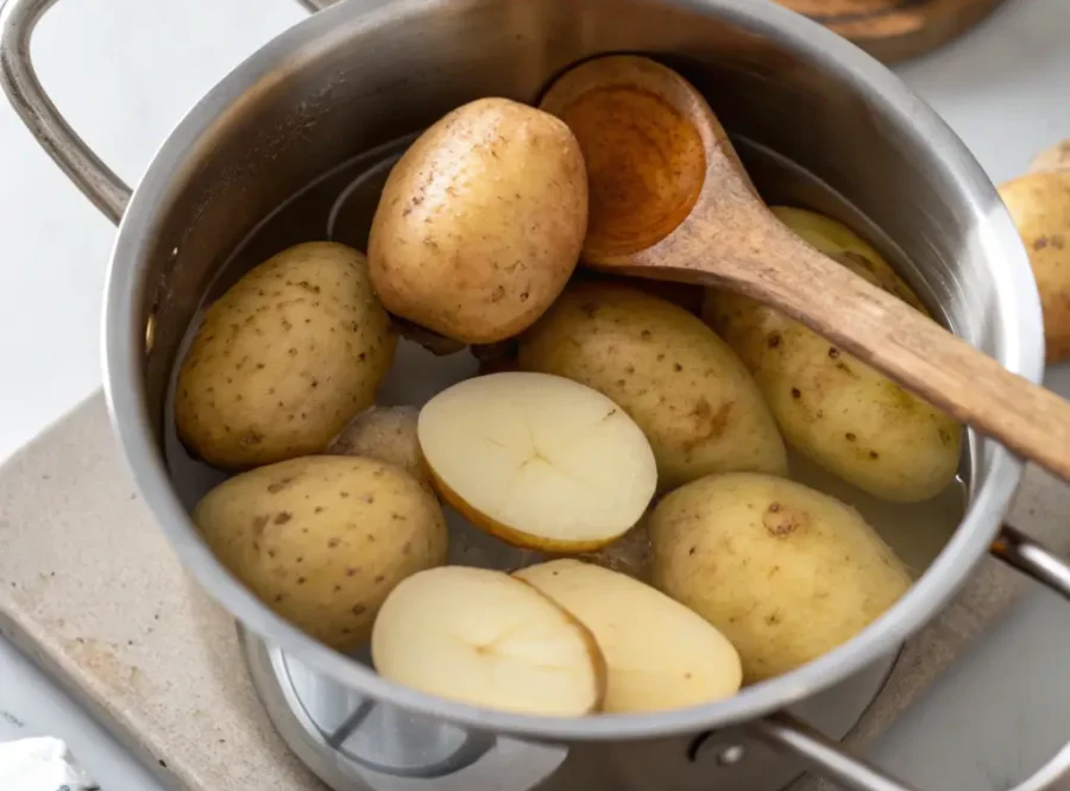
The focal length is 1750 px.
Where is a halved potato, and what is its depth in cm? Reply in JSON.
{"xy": [486, 645], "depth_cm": 42.8}
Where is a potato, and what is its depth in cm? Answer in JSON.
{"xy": [841, 384], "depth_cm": 49.5}
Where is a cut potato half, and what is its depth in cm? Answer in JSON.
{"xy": [539, 460], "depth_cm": 48.6}
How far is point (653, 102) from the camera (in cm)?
53.0
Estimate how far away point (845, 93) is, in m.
0.496
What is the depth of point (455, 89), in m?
0.531
